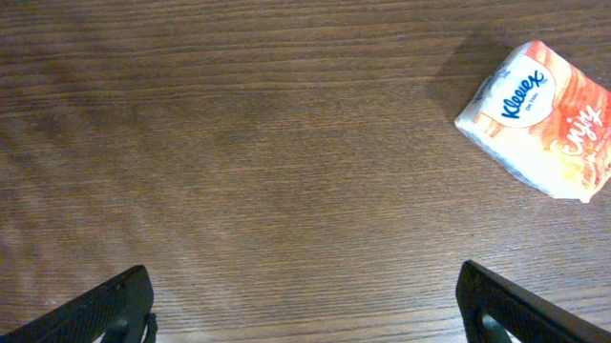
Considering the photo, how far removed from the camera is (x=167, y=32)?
18.4cm

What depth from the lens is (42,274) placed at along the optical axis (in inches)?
7.64

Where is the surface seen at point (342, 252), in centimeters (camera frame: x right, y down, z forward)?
(2.1, 4.9, 18.6)

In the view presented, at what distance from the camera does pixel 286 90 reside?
0.599ft

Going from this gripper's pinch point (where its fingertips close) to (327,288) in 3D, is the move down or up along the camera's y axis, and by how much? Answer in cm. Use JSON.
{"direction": "down", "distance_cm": 3.7}

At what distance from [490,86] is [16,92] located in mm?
275

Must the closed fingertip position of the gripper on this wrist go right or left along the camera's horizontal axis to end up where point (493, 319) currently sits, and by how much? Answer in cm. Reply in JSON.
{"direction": "right", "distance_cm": 4.8}

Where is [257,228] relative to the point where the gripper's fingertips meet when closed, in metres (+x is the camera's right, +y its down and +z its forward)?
(-0.029, 0.000, 0.092)

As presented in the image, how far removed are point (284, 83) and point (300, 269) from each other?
0.11m

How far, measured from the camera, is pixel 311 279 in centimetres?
18.7

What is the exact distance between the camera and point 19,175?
0.628ft

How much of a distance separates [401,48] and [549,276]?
161mm

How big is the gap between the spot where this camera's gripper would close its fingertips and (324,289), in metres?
0.10

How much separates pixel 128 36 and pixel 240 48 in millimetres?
69

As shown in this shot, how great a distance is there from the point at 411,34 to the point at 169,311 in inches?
8.74

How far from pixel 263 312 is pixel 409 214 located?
0.11 m

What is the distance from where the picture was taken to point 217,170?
0.19 metres

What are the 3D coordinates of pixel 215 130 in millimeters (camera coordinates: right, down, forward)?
(-55, -25, 185)

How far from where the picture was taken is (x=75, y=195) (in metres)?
0.19

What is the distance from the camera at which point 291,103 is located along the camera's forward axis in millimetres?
183

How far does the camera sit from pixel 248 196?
186 mm

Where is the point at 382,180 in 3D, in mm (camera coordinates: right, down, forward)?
(44, 5, 183)
